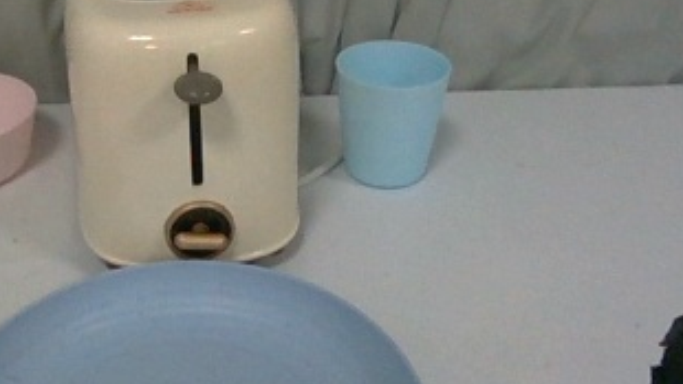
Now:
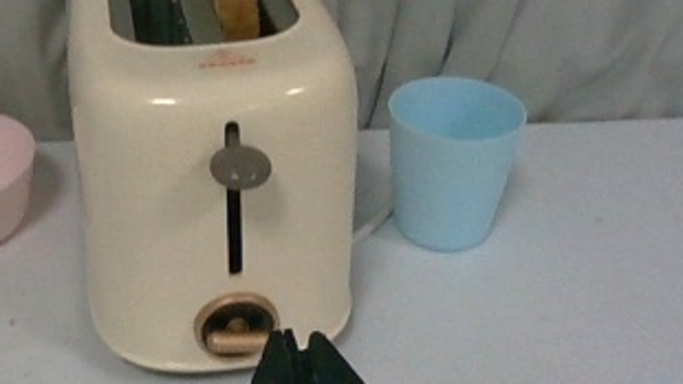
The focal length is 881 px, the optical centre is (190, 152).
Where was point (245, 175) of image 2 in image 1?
[201, 93]
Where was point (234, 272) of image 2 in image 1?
[196, 183]
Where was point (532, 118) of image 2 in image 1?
[469, 84]
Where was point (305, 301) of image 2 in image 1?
[256, 208]
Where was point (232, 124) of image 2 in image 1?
[192, 55]
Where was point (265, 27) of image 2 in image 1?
out of view
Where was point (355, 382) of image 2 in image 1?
on the gripper
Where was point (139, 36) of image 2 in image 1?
out of view
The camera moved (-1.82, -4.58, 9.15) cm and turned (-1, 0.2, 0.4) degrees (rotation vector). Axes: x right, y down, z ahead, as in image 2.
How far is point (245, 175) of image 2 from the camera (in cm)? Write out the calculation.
In image 1: (201, 93)
Lens distortion: small
With the camera's turn undone = (201, 93) rotated by (1, -0.2, -0.4) degrees = (197, 77)
Disparity in y = 77 - 175 = -98 px
Pixels from centre = 77 - 152 = -75 px
Depth = (focal length * move down - pixels from centre * move ahead) / disparity = (881 * (-4.58) - (-75) * 9.15) / (-98) = (-4034.98 - (-686.25)) / (-98) = -3348.73 / (-98) = 34.2 cm
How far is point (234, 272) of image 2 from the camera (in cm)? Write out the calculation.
In image 1: (196, 183)
Lens distortion: small
With the camera's turn undone = (196, 183) rotated by (1, -0.2, -0.4) degrees = (193, 168)
Disparity in y = 168 - 272 = -104 px
Pixels from centre = 168 - 152 = 16 px
Depth = (focal length * move down - pixels from centre * move ahead) / disparity = (881 * (-4.58) - 16 * 9.15) / (-104) = (-4034.98 - 146.4) / (-104) = -4181.38 / (-104) = 40.2 cm
